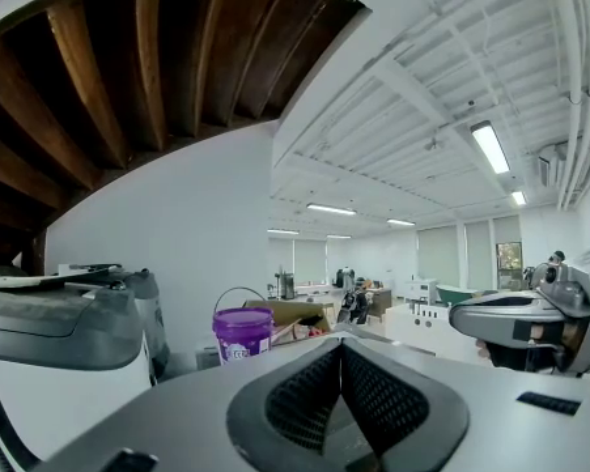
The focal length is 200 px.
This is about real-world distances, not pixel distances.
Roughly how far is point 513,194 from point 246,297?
447.7 cm

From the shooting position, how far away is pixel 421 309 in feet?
8.732

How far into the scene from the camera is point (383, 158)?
2.388 metres

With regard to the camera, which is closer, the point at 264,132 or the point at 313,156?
the point at 264,132

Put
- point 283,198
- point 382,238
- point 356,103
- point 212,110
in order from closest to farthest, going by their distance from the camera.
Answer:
1. point 212,110
2. point 356,103
3. point 283,198
4. point 382,238

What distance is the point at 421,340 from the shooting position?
2.455 meters

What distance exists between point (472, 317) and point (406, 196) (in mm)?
4106

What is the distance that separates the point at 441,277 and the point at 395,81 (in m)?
5.254

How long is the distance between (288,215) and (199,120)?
11.845ft

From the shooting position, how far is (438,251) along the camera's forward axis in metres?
4.531

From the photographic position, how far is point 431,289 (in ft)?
14.861

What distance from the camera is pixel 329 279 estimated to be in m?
6.026

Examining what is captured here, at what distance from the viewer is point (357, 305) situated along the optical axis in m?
4.032

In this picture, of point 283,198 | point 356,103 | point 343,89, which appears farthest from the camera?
point 283,198

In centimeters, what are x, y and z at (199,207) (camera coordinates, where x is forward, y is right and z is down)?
(149.1, -73.6, -21.8)

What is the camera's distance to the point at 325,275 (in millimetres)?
6121

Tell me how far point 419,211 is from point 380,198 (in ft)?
4.690

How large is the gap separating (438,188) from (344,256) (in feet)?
12.263

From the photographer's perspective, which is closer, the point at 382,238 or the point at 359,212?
the point at 359,212

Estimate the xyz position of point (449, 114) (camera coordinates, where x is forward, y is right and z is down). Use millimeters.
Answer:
(1356, 1428, -1214)

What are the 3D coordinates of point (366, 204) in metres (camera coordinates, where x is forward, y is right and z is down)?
(4.326, 1.650, -0.743)

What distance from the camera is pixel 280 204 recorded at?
4619mm

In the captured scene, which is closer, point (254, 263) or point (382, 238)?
point (254, 263)
